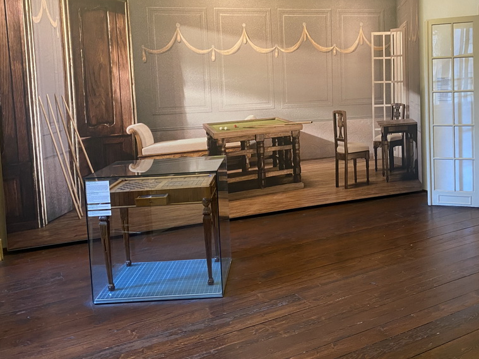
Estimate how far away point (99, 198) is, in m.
3.357
